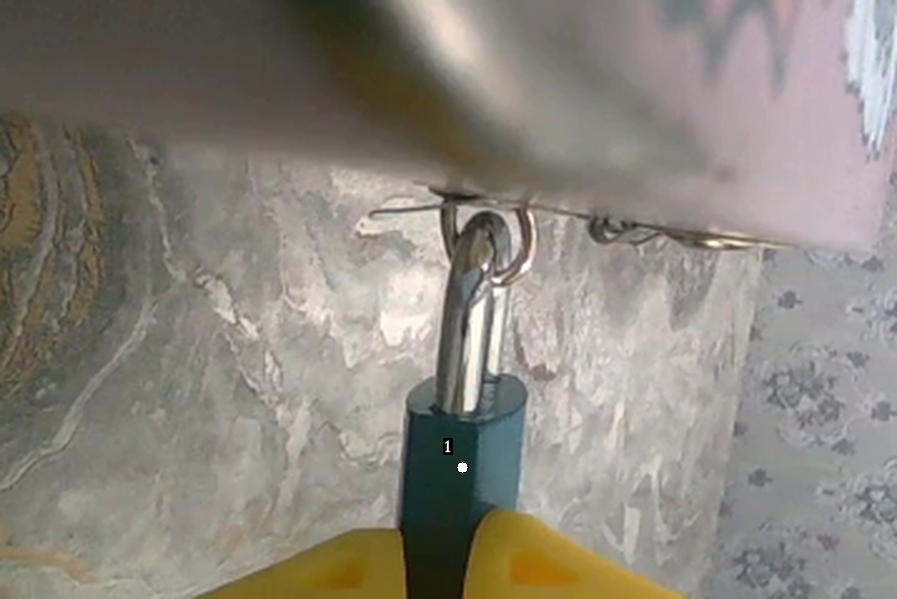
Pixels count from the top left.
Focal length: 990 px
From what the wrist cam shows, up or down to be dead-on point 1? up
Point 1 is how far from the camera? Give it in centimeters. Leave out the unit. 9
